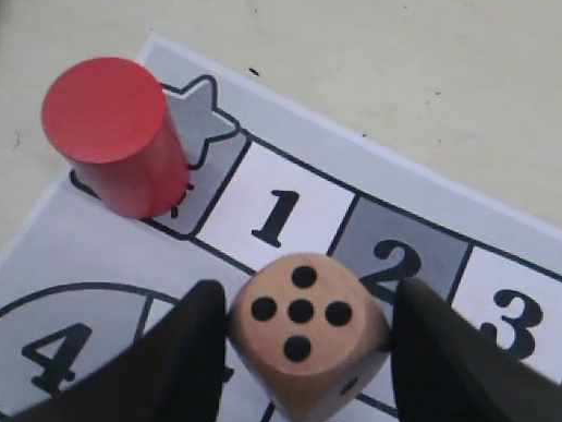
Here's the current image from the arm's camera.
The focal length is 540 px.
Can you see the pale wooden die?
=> Yes.
